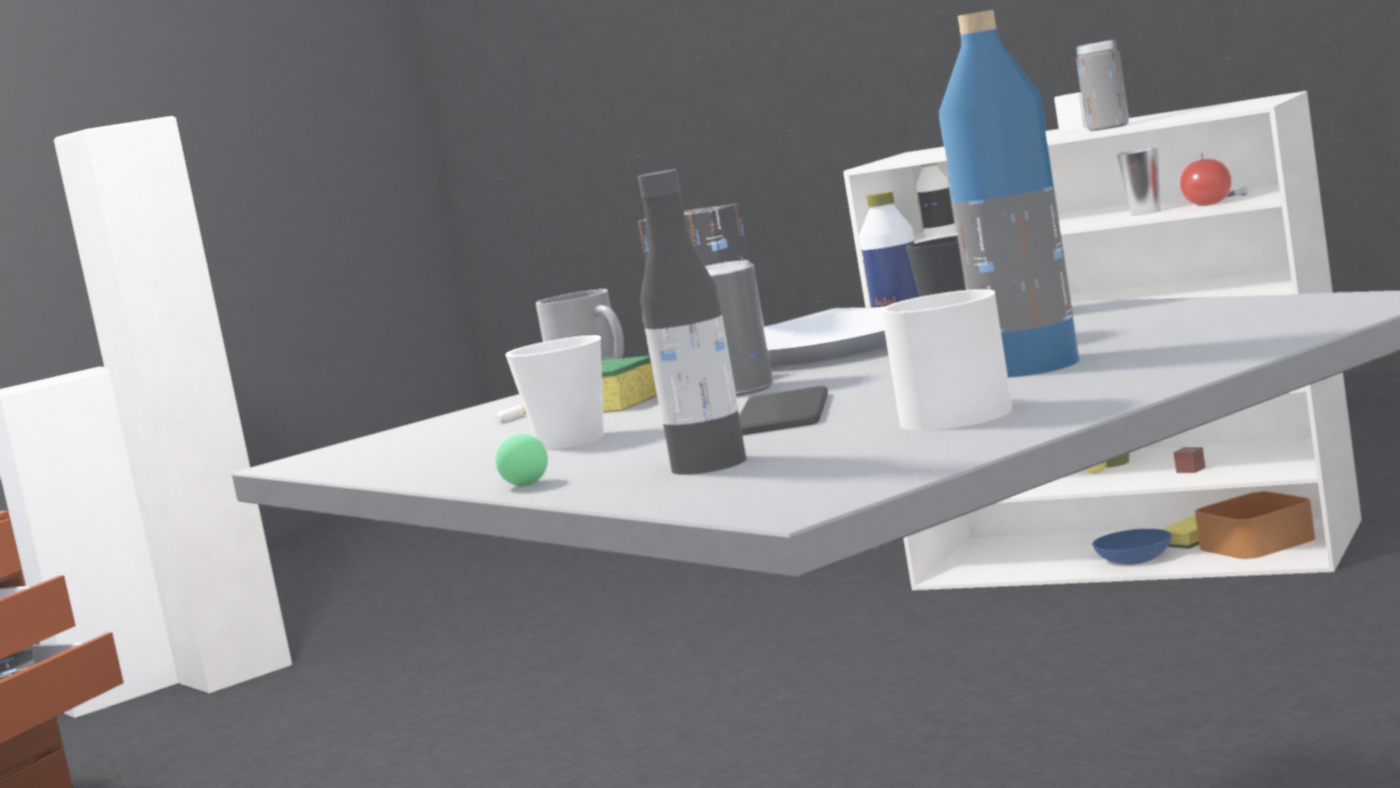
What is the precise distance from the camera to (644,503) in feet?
4.70

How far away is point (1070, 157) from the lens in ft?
11.72

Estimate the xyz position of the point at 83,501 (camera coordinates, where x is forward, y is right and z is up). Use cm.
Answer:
(368.0, -115.6, -20.2)

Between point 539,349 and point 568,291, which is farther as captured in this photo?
point 568,291

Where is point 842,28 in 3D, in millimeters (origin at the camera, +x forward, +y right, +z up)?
(5182, 376, 965)

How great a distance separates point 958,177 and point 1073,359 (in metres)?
0.19

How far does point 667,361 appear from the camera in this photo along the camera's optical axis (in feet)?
4.92

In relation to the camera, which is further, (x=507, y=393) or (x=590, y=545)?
(x=507, y=393)

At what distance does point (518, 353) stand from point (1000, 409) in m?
0.47

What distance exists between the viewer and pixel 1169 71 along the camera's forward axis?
4.83 m

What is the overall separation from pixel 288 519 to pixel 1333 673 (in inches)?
119.77

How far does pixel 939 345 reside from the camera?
150.2cm

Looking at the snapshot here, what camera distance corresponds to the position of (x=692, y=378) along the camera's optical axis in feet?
4.91

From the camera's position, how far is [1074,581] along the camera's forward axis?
3.41 metres

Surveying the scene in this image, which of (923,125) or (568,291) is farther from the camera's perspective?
(568,291)

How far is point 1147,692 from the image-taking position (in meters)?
2.79

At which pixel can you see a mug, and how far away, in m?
(947, 360), 1.503 m

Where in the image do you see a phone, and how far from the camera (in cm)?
[783, 410], 168.0 cm

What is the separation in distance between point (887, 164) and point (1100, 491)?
0.67m
